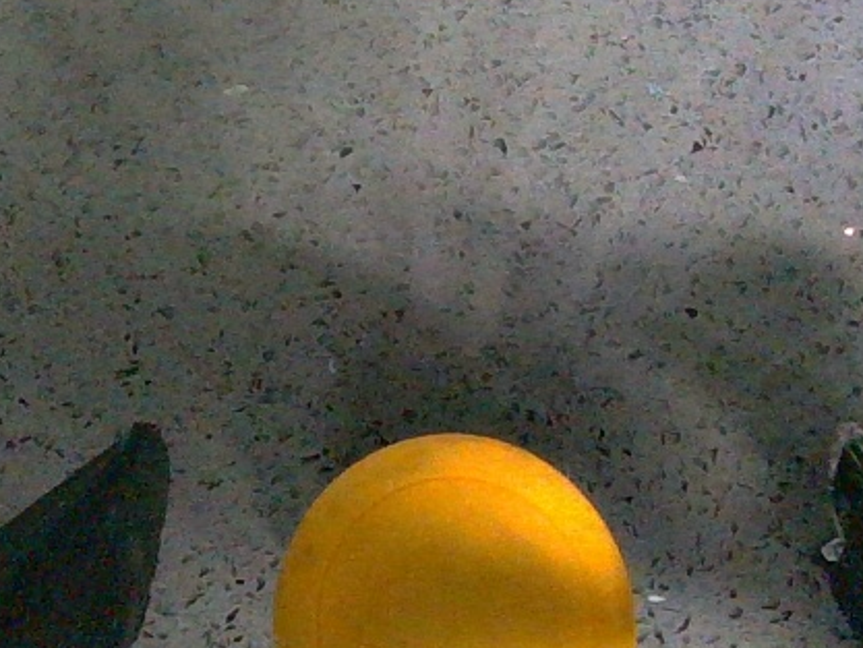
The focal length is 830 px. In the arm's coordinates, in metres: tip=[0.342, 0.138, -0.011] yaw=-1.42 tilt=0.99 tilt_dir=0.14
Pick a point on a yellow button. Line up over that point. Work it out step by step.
Yellow button: at (456, 605)
Going straight down, the gripper lands at: (493, 457)
Error right in the image ≈ -0.006 m
Error up in the image ≈ -0.018 m
Image right, in the arm's axes = (cos(yaw), sin(yaw)) = (cos(-1.42), sin(-1.42)) = (0.150, -0.989)
Image up, in the arm's axes = (-sin(yaw), cos(yaw)) = (0.989, 0.150)
Move = error right × image right + error up × image up = -0.006 × (0.150, -0.989) + (-0.018) × (0.989, 0.150) = (-0.019, 0.003) m
Target = tip + move = (0.342, 0.138) + (-0.019, 0.003) = (0.323, 0.141) m
Distance to move = √((-0.019)² + 0.003²) = 0.019 m
Already lined up (within 0.02 m)? 0.019 < 0.02, so yes
